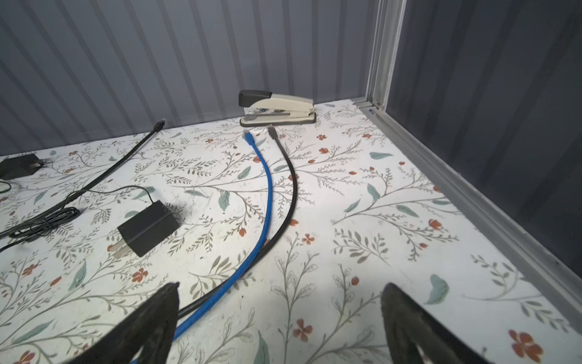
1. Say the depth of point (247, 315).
16.7 centimeters
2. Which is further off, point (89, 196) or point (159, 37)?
point (159, 37)
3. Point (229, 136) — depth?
40.1 centimeters
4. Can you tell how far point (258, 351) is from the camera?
15.0 centimeters
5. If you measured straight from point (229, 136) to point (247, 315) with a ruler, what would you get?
30.4 centimeters
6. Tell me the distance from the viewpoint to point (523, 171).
22.8 centimeters
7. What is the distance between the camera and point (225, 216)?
25.0 centimeters
